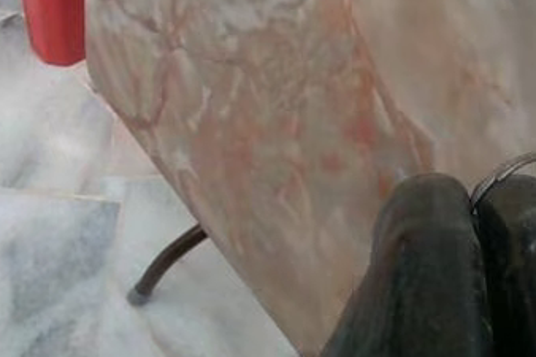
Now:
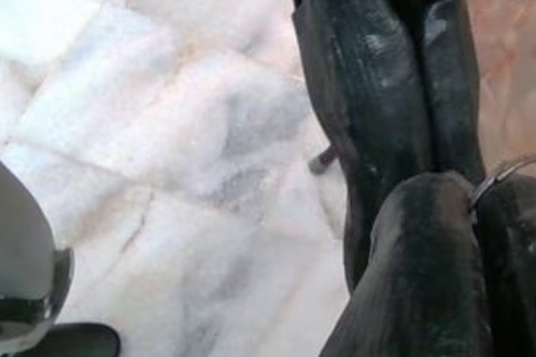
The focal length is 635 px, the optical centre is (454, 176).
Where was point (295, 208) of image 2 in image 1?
[122, 356]
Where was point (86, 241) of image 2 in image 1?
out of view
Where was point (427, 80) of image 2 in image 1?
moved
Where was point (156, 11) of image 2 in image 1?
out of view
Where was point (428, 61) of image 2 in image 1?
moved
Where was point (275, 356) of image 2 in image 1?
out of view
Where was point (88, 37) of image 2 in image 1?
out of view
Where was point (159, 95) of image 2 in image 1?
out of view
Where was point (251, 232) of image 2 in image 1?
out of view
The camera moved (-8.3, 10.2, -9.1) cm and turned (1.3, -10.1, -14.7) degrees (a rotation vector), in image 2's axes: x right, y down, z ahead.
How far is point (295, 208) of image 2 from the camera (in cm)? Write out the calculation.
In image 1: (122, 356)
Lens distortion: small
Without the rotation = (122, 356) rotated by (-1.3, 10.1, 14.7) degrees = (218, 287)
Shift in y = 287 - 208 = 79 px
Pixels from centre = 287 - 176 = 111 px
Depth = (focal length * move down - pixels from centre * move ahead) / shift = (635 * 10.2 - 111 * (-9.1)) / 79 = (6477 - (-1010.1)) / 79 = 7487.1 / 79 = 94.8 cm
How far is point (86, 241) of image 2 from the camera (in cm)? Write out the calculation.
In image 1: out of view, so can't triangulate
Depth by eye ≈ 82.6 cm
